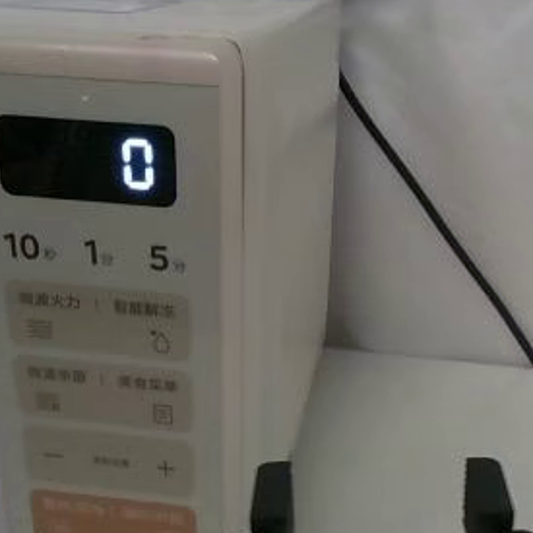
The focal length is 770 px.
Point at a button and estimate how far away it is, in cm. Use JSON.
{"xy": [61, 454], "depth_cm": 25.2}
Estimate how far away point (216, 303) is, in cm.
22.7
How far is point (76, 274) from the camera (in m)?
0.23
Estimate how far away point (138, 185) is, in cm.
21.5
